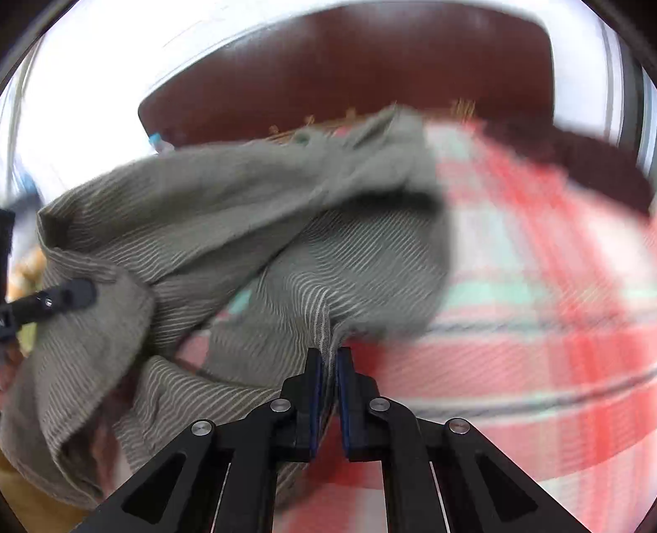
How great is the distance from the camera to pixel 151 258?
0.421 feet

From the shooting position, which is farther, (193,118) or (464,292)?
(193,118)

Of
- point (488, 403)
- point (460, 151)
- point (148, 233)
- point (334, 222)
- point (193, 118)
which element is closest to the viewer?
point (488, 403)

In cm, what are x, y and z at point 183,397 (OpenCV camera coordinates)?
(-7.6, 6.7, 10.4)

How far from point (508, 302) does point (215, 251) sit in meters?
0.186

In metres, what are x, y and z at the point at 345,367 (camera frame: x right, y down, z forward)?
(0.007, 0.039, 0.095)

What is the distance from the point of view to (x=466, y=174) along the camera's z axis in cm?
22.0

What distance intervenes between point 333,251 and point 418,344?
75 millimetres

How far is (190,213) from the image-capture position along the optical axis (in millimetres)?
143

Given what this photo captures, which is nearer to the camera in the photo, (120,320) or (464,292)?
(120,320)

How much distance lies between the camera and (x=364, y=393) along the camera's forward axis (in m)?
0.080

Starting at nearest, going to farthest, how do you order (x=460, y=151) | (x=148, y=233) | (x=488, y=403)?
(x=488, y=403) → (x=148, y=233) → (x=460, y=151)

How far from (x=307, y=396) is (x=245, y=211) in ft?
0.404

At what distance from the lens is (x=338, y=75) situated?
34.2 centimetres

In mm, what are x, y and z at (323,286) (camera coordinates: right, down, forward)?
(-3, 11, 135)

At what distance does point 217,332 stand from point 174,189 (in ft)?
0.301

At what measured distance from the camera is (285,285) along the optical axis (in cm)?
14.4

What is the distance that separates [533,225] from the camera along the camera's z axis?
160 mm

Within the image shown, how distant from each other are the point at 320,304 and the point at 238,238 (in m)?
0.069

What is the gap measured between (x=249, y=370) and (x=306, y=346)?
0.038 m

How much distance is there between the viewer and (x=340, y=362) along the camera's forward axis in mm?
99

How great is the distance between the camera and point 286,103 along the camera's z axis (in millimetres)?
392

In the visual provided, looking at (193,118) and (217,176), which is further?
(193,118)
